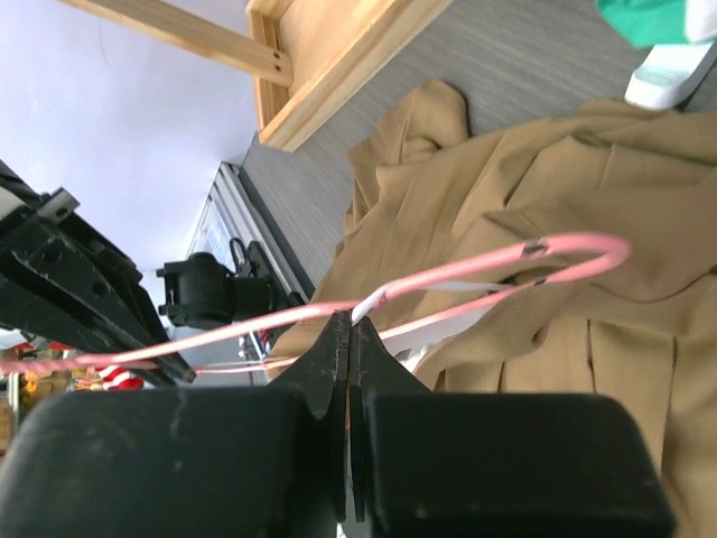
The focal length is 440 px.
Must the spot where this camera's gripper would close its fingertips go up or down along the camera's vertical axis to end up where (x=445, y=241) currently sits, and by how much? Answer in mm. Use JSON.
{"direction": "up", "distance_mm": 38}

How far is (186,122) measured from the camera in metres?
0.721

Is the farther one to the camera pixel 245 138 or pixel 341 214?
pixel 245 138

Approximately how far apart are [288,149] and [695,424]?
528mm

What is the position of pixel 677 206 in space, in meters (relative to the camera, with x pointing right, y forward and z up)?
(0.164, 0.225, 0.032)

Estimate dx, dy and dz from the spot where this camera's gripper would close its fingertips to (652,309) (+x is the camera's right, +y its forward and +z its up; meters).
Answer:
(0.155, 0.076, -0.004)

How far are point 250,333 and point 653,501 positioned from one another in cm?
67.2

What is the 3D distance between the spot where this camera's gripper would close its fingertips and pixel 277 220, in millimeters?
509

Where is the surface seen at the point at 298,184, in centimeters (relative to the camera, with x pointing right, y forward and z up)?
(-8.4, 59.9, 11.5)

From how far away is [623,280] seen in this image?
0.227m

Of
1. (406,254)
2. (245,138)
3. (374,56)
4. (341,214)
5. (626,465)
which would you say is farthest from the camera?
(245,138)

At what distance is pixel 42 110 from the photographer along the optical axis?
24.05 inches

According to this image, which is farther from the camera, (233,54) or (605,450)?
(233,54)

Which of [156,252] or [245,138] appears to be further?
[156,252]

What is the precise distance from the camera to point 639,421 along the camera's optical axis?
23.0 centimetres

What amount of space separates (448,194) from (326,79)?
0.783 ft

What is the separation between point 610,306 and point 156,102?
69.1 centimetres

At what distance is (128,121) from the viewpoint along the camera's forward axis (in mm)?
675

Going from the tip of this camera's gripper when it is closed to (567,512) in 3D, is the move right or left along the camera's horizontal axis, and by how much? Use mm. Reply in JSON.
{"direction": "right", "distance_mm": 16}

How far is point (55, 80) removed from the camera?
0.595 metres

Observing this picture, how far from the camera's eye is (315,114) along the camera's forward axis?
0.541 m

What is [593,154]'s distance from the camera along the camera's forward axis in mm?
266

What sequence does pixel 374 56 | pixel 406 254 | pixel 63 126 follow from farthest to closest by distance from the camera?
1. pixel 63 126
2. pixel 374 56
3. pixel 406 254

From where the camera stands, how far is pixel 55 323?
23.1cm

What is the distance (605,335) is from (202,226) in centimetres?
75.1

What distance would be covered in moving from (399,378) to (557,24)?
35.4cm

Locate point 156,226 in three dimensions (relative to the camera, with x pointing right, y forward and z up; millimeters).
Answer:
(-387, 828, 79)
